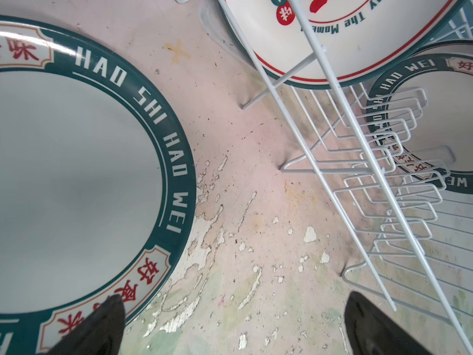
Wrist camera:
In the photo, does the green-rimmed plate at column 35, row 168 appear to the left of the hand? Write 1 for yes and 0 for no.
1
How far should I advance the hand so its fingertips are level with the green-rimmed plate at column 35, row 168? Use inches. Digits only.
2.9
